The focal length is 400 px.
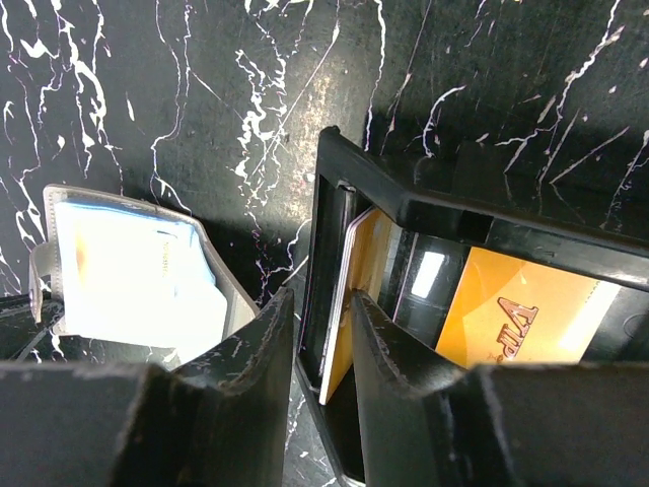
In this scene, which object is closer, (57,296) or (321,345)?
(321,345)

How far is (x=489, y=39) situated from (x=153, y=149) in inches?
6.53

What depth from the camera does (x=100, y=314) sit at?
245mm

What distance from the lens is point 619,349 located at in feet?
0.556

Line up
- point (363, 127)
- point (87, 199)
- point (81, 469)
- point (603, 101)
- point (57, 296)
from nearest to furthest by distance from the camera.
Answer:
point (81, 469)
point (603, 101)
point (363, 127)
point (87, 199)
point (57, 296)

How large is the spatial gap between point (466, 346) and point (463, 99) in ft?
0.362

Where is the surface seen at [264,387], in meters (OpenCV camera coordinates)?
(-0.012, 0.026, 0.075)

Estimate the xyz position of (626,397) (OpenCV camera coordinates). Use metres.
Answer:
(0.025, 0.012, 0.033)

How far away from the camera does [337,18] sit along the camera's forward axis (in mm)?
153

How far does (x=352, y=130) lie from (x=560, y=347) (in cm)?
13.1

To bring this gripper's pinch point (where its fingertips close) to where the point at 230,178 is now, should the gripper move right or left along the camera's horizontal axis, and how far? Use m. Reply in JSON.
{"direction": "left", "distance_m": 0.048}

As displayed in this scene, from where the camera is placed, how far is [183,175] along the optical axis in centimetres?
20.9

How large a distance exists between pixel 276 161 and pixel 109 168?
107 millimetres

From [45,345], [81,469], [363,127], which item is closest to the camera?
[81,469]

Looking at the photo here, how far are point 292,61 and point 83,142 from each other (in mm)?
137

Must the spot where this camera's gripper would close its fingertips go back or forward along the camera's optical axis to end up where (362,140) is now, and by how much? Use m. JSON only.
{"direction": "forward", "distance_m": 0.021}

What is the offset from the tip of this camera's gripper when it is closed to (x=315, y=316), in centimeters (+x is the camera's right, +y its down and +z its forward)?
(-0.3, 0.7, 0.6)

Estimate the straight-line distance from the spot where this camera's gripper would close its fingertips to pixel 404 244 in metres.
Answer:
0.053

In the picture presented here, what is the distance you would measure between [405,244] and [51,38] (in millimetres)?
206

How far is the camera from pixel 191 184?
0.210 metres

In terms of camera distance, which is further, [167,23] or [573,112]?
[167,23]

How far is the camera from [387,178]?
110 mm

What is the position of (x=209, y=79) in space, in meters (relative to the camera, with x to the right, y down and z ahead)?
(-0.055, -0.077, 0.181)

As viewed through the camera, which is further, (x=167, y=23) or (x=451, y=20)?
(x=167, y=23)

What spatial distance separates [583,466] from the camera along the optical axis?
0.030m

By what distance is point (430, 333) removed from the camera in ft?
0.633

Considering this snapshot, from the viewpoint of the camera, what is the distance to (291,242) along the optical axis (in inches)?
8.07
